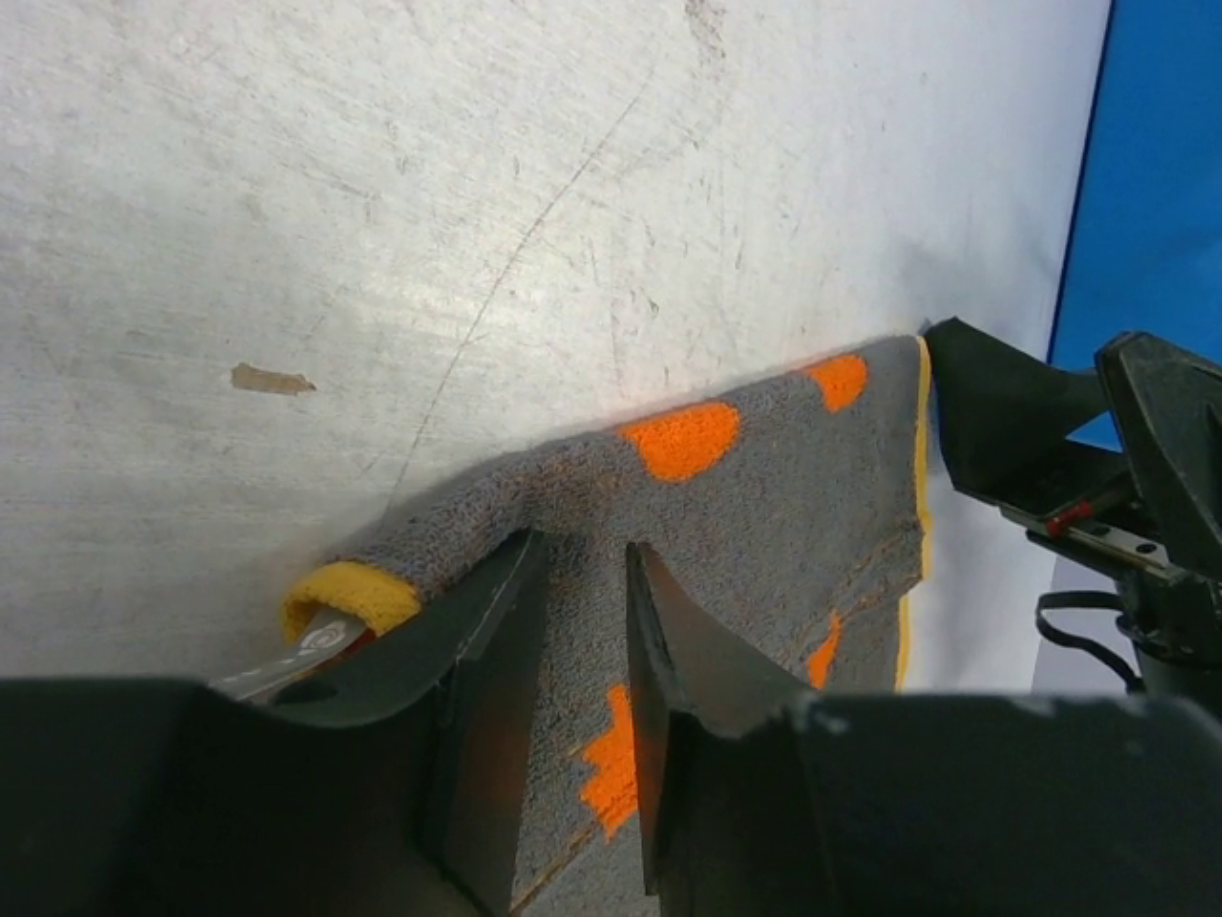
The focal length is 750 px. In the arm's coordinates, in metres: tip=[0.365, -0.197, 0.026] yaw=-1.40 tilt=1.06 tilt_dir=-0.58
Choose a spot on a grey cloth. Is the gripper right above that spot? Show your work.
Grey cloth: pixel (764, 480)
Where the gripper would land: (557, 547)
Error right in the image ≈ 0.083 m
Error up in the image ≈ 0.001 m
Image right, in the arm's axes = (cos(yaw), sin(yaw)) = (cos(-1.40), sin(-1.40)) = (0.170, -0.985)
Image up, in the arm's axes = (-sin(yaw), cos(yaw)) = (0.985, 0.170)
Move = error right × image right + error up × image up = 0.083 × (0.170, -0.985) + 0.001 × (0.985, 0.170) = (0.015, -0.082) m
Target = tip + move = (0.365, -0.197) + (0.015, -0.082) = (0.380, -0.279) m
Length of the move = √(0.015² + (-0.082)²) = 0.083 m
Lined up (within 0.02 m)? 0.083 ≥ 0.02, so no
